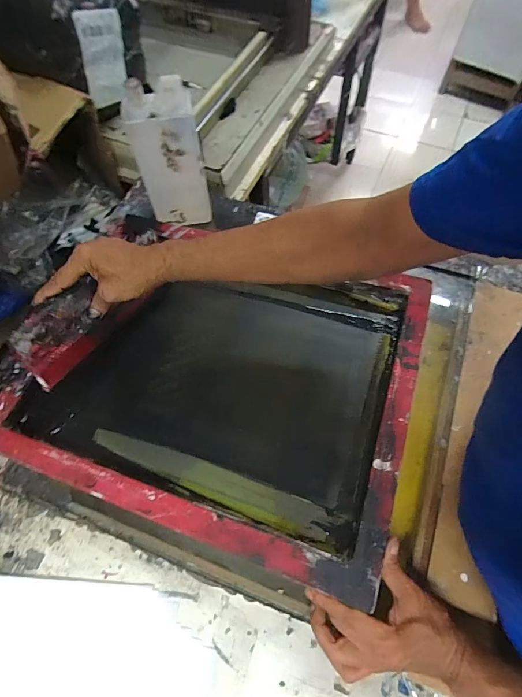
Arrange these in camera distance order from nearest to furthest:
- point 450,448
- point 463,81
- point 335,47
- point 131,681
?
point 131,681 < point 450,448 < point 335,47 < point 463,81

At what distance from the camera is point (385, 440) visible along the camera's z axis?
418 millimetres

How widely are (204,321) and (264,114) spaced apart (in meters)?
0.552

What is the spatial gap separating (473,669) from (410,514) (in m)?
0.177

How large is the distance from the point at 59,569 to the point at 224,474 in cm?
22.1

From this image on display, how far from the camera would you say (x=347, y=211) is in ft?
1.183

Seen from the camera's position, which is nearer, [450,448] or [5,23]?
[450,448]

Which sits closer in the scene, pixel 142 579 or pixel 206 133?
pixel 142 579

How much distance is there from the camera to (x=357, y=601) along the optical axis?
0.350 metres

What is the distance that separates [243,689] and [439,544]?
26.9cm

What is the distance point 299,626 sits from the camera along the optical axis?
399mm

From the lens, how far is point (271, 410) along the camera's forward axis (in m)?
0.489

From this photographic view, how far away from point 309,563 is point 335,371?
0.241 meters

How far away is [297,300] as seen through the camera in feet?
1.794

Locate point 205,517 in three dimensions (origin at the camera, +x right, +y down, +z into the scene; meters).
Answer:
(-0.060, 0.184, 0.391)

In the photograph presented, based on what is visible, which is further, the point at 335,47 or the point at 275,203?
the point at 275,203

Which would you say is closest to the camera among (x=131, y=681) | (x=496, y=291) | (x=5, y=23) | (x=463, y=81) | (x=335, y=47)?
(x=131, y=681)

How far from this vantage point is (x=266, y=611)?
0.407m

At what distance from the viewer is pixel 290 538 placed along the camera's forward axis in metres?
0.405

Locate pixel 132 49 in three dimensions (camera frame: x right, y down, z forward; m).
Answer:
(-0.252, -0.587, 0.706)

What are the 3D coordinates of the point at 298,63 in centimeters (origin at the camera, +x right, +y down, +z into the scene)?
(9.2, -70.2, 88.7)

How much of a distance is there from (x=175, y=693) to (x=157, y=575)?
0.362 ft

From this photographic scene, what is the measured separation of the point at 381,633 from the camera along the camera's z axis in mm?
338
